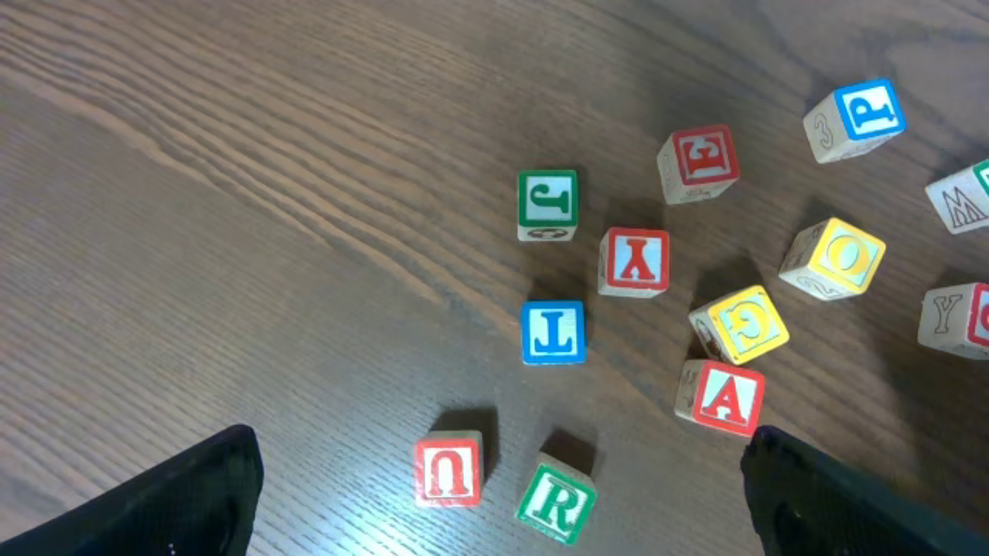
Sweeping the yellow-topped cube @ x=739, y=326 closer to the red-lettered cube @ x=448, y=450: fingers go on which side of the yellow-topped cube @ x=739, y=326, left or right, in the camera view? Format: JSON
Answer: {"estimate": "right"}
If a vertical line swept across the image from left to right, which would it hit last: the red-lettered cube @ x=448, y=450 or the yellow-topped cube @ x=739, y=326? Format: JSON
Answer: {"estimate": "the yellow-topped cube"}
